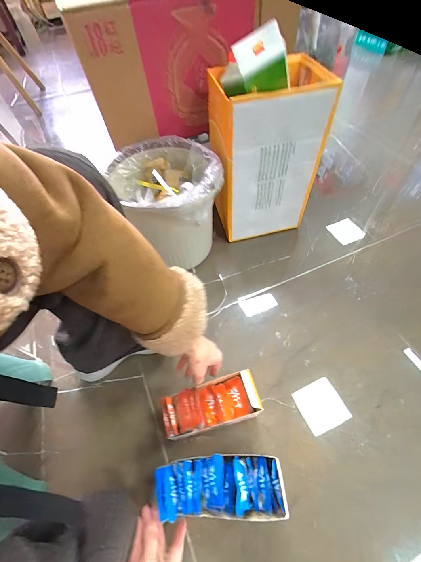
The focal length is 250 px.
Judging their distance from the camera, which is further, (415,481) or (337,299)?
(337,299)

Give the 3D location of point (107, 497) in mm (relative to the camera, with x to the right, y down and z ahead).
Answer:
(-168, 352, 412)

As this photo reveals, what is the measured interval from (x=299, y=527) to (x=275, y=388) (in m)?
0.23

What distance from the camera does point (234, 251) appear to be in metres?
0.77

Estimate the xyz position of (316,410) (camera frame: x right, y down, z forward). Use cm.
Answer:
(21.2, 25.9, 50.6)

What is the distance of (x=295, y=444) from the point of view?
1.664ft

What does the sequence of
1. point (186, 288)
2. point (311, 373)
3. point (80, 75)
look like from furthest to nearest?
1. point (80, 75)
2. point (311, 373)
3. point (186, 288)

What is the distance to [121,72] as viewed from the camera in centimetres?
58.1

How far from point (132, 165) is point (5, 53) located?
1405 millimetres

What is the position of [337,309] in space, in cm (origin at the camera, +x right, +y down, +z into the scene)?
(32.8, 7.4, 65.3)

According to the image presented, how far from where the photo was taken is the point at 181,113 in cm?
69.4

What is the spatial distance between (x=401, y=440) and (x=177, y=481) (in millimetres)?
438

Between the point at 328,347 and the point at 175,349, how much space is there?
0.41 meters

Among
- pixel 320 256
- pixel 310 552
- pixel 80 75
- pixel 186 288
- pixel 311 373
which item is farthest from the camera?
pixel 80 75

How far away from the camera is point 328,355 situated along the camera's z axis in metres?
0.59

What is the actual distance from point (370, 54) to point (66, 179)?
69.96 inches

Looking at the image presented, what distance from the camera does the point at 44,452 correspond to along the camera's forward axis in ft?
1.72

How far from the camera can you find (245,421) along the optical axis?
53.5 cm

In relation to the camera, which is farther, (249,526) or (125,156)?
(125,156)

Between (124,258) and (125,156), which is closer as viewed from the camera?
(124,258)

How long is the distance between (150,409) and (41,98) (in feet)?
5.91

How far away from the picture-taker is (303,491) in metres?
0.47

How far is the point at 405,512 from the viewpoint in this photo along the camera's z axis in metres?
0.44
